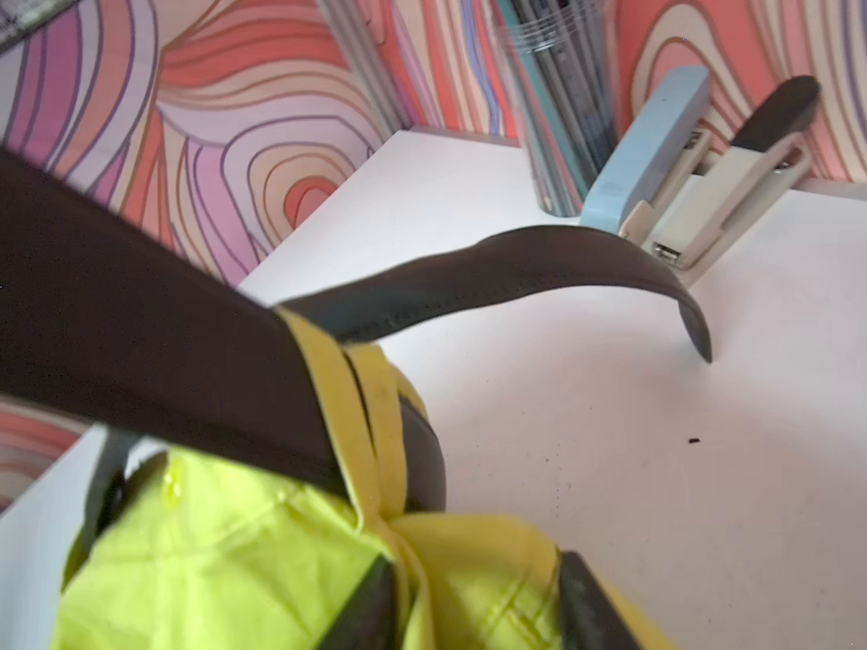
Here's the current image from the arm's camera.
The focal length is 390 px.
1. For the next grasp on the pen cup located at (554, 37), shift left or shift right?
right
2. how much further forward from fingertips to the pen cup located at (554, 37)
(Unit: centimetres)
26.4
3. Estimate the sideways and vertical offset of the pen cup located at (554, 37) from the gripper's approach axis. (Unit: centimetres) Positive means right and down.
4.6, -14.6
